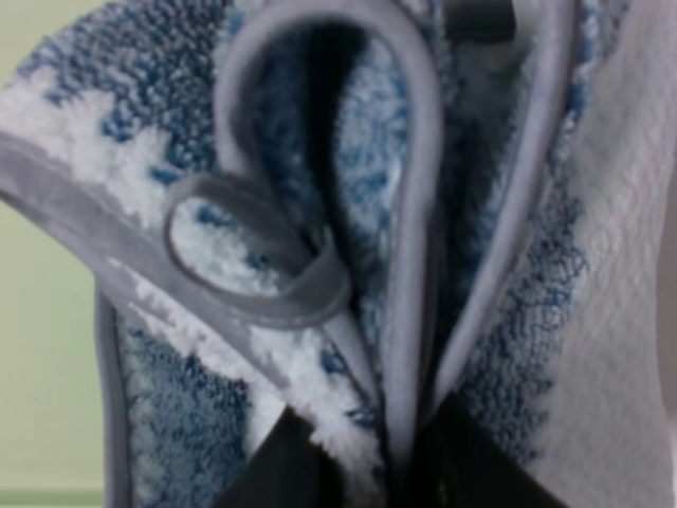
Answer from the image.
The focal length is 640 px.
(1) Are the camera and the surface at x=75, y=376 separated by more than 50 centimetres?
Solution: No.
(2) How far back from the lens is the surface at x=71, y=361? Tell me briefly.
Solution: The depth is 33.1 centimetres.
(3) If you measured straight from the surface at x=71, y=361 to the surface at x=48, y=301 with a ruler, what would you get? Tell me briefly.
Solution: approx 3.3 centimetres
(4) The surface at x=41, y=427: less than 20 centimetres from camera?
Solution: No.
